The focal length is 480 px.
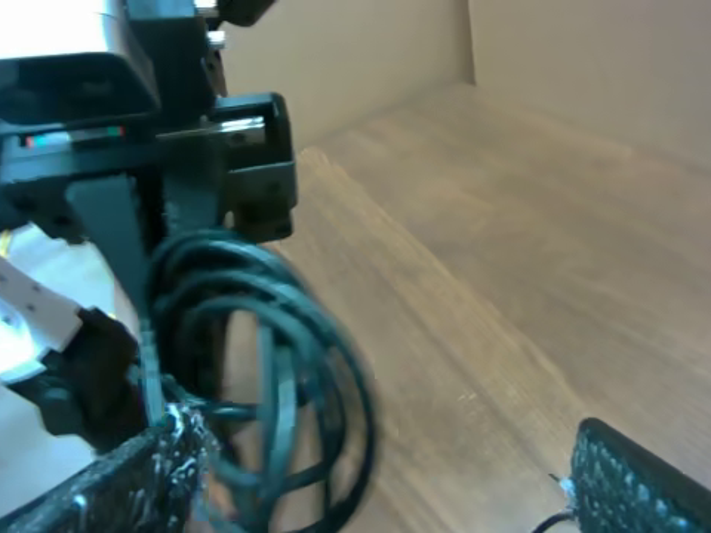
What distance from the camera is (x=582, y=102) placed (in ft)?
2.564

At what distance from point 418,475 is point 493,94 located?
831mm

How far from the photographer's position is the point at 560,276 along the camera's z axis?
549mm

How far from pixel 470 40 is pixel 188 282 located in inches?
42.47

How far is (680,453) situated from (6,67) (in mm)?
469

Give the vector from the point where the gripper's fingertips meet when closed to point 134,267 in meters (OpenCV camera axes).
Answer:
(-0.078, -0.034, 0.065)

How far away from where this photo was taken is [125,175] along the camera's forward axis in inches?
6.52

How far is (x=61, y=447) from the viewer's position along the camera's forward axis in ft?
4.477

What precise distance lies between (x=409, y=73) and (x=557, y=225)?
0.586 metres

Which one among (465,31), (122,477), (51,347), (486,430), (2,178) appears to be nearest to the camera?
(122,477)

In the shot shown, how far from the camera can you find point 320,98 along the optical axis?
3.267ft

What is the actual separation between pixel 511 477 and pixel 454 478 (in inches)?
1.91

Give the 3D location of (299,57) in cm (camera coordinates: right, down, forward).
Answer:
(-10.6, -40.7, 93.9)

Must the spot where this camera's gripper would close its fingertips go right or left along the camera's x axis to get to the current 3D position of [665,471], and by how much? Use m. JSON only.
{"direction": "right", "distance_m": 0.038}

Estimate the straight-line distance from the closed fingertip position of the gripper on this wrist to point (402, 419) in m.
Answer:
0.387

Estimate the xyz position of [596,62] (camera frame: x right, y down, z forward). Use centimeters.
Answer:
(37.8, -32.0, 72.1)

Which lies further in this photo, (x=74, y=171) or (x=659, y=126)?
(x=659, y=126)

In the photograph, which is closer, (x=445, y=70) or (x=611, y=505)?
(x=611, y=505)

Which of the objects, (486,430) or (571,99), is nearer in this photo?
(486,430)

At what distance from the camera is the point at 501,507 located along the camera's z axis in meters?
0.377

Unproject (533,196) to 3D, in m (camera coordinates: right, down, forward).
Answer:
(0.262, -0.103, 0.683)

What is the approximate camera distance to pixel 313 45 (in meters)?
0.936

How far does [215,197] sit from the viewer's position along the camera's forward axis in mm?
166

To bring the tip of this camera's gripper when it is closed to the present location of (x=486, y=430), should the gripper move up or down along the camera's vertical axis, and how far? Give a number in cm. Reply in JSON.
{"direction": "down", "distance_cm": 11.5}

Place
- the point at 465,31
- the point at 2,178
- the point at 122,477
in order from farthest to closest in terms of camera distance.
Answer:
1. the point at 465,31
2. the point at 2,178
3. the point at 122,477

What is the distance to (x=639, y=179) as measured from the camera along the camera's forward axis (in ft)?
2.127

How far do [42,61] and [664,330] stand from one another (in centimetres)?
52.3
